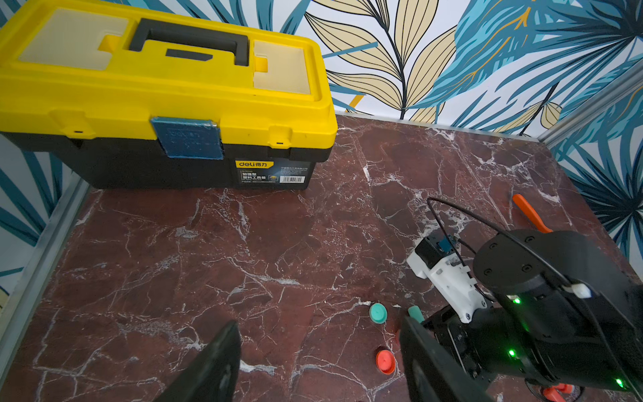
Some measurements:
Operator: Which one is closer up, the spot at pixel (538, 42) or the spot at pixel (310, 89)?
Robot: the spot at pixel (310, 89)
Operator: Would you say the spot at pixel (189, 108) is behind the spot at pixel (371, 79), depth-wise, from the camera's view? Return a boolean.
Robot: false
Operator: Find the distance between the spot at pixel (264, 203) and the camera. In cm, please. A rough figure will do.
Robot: about 39 cm
